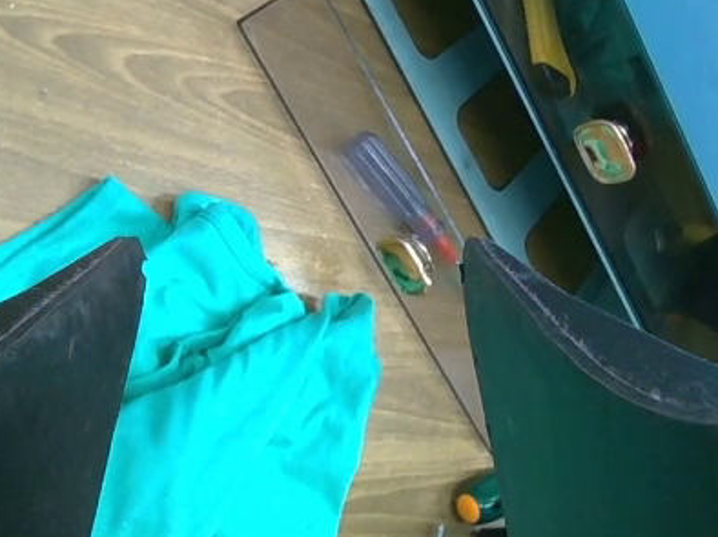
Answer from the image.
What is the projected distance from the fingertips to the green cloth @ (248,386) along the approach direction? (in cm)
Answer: approximately 4.4 centimeters
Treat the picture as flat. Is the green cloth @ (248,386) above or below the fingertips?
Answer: below
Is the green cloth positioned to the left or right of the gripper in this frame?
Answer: left
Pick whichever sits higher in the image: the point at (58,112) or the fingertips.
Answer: the point at (58,112)
